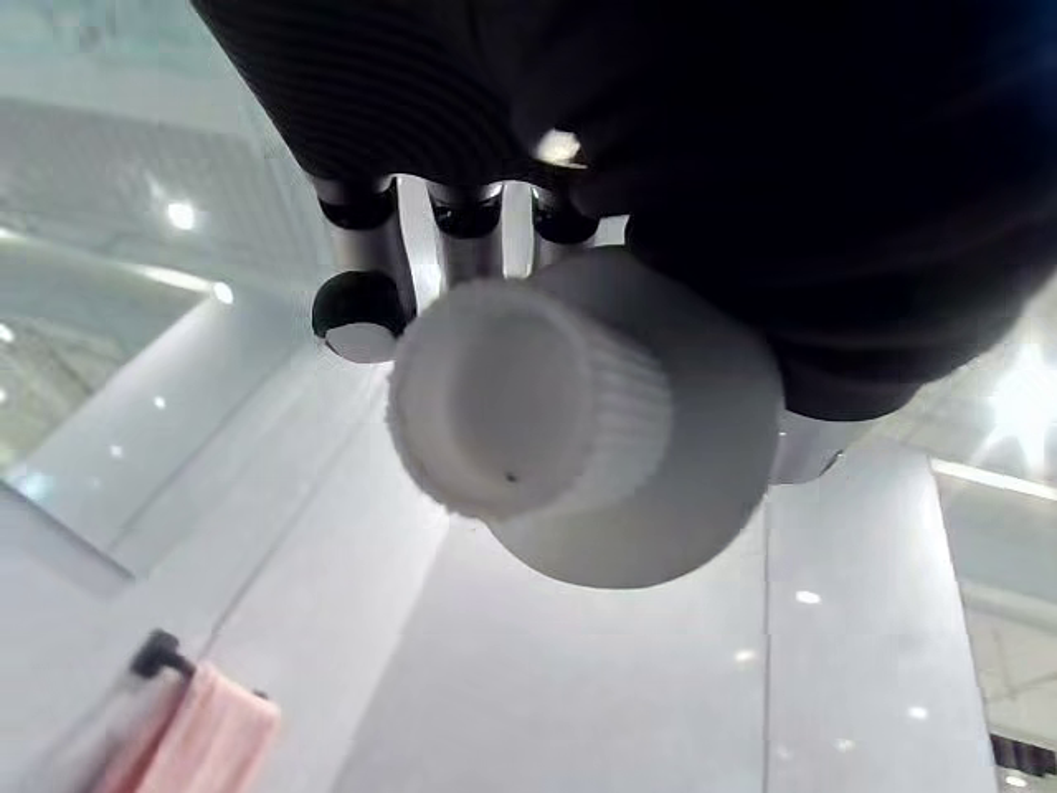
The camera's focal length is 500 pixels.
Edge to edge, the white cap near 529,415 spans six centimetres.
